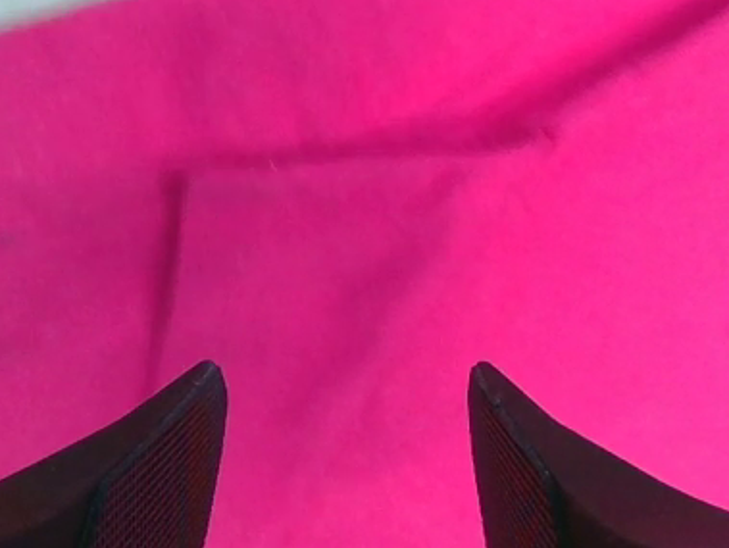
Can you tell how much farther the camera is from point <606, 329> than from point <214, 229> in centimeters?
Answer:
5.4 cm
What depth would a depth sensor at the camera report for point <27, 254> in centimeters?
Answer:
19.6 cm
I'm trying to figure out if point <481, 448> or point <231, 64> is closer to the camera. Which?
Answer:
point <481, 448>
Less than 20 cm between the lens and point <708, 143>? Yes or no?
Answer:
no
From the camera, how far is point <0, 331> in centimeters?
Answer:
19.8 cm
